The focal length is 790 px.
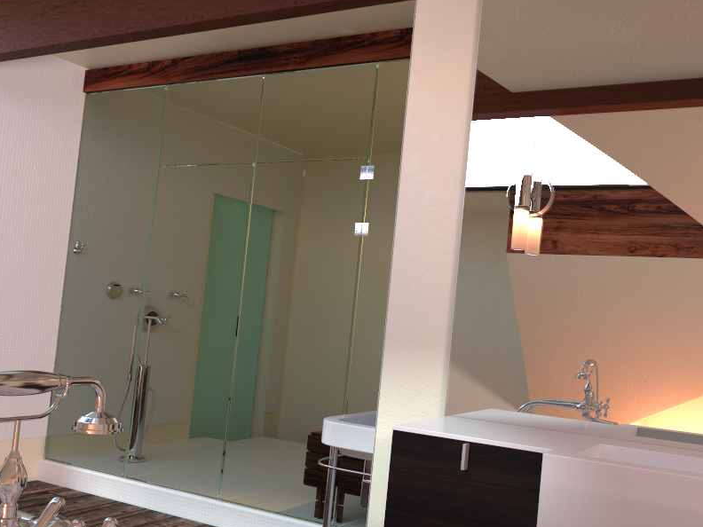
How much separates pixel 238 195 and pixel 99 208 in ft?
3.39

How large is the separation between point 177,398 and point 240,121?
60.2 inches

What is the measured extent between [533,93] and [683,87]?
1.35 ft

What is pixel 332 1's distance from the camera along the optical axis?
2781 millimetres

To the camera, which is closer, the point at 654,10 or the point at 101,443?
the point at 654,10

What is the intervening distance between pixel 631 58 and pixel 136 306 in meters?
3.11

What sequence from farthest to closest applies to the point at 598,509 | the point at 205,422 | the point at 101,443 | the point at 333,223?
the point at 101,443, the point at 205,422, the point at 333,223, the point at 598,509

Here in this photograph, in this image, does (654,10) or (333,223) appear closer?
(654,10)

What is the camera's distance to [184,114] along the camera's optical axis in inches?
175

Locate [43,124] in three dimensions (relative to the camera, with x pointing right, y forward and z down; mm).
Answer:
(-1799, 4619, -809)

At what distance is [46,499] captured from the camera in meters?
4.26

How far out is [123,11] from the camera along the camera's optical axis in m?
3.29

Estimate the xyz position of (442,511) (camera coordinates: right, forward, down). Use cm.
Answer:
(23, 193, 61)

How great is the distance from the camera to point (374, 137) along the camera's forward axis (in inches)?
150

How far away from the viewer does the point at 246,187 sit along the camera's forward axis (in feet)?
13.6

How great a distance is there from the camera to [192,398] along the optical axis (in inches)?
164

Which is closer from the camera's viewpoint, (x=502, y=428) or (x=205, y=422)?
(x=502, y=428)

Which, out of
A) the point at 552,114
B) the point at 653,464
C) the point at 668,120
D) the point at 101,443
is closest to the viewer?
the point at 653,464

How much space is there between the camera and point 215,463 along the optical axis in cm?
406

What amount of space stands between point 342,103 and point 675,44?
2020 millimetres

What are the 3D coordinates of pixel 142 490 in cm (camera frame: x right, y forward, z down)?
(-114, 426, 124)

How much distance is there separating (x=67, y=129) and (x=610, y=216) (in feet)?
11.9

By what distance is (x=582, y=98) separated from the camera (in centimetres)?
225
